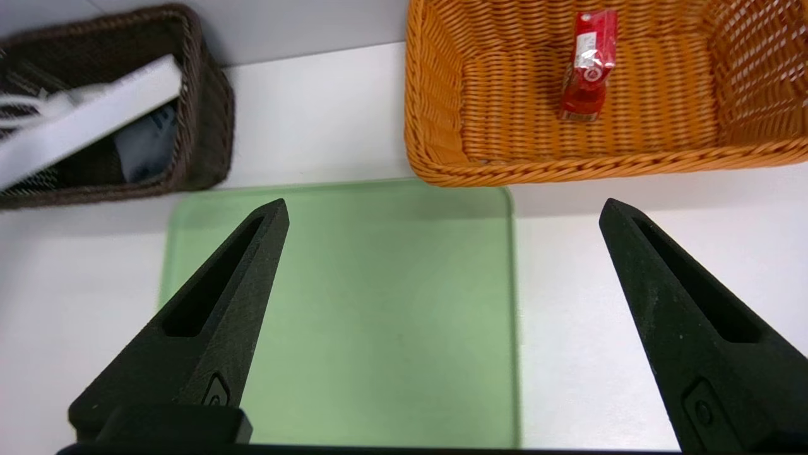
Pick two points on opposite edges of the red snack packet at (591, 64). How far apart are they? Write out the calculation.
Physical size ≈ 2.9 cm
Edges: (572, 61), (612, 69)
Size in the image = √((612 - 572)² + (69 - 61)²) = 41 px
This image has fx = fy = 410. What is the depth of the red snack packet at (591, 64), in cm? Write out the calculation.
Depth = focal length · physical size / size in the image = 410 · 2.9 / 41 = 29.0 cm
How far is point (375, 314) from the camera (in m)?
0.397
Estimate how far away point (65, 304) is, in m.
0.493
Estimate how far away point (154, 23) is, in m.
0.413
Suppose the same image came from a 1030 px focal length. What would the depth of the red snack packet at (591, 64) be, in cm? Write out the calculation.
Depth = focal length · physical size / size in the image = 1030 · 2.9 / 41 = 72.9 cm
